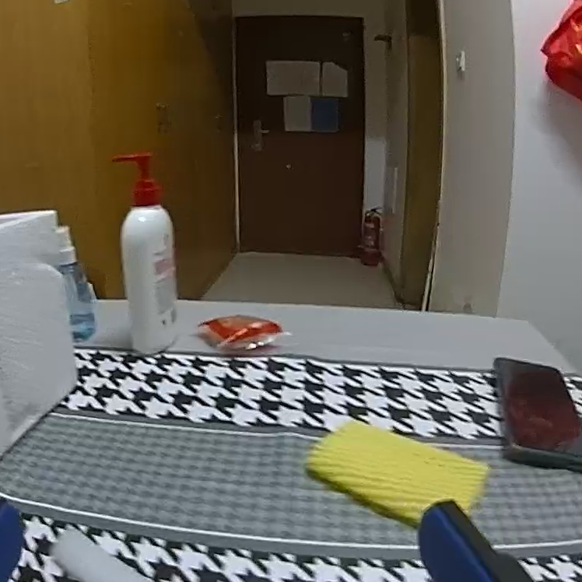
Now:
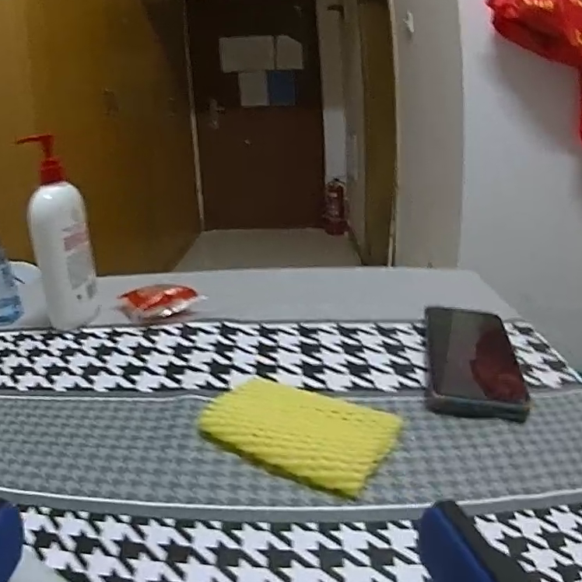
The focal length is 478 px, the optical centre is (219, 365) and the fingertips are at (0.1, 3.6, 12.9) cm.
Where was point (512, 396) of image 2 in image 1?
[576, 449]
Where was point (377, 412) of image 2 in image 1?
[465, 460]
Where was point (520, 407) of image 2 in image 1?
out of view
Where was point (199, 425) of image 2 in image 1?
[306, 464]
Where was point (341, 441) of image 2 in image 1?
[439, 486]
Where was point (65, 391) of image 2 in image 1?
[159, 419]
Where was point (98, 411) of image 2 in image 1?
[198, 443]
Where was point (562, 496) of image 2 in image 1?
out of view
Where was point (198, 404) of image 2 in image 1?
[300, 443]
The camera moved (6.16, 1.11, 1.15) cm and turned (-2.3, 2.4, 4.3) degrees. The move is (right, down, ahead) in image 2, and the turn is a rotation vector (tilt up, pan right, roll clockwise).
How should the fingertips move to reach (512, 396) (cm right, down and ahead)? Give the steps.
Same point in image 1: (576, 449)
Lens distortion: too large to triangulate
Depth ≈ 28.5 cm
Right of the camera ≈ 20.2 cm
Down from the camera ≈ 2.1 cm
From the fingertips = (right, down, depth) − fingertips = (20.2, 2.1, 28.5) − (0.1, 3.6, 12.9) = (20.1, -1.5, 15.6) cm
Would the fingertips close on that exact spot? no
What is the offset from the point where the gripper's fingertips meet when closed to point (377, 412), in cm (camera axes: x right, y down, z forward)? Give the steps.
Same point in image 1: (465, 460)
Lens distortion: too large to triangulate
Depth ≈ 28.6 cm
Right of the camera ≈ 9.9 cm
Down from the camera ≈ 2.9 cm
From the fingertips = (right, down, depth) − fingertips = (9.9, 2.9, 28.6) − (0.1, 3.6, 12.9) = (9.8, -0.7, 15.7) cm
Would the fingertips close on that exact spot? no
